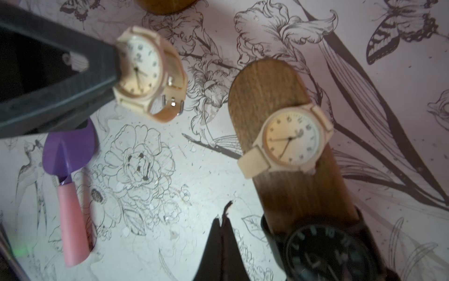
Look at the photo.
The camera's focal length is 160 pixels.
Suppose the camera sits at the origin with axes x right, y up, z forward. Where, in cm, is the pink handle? (-19.2, -13.4, 20.9)
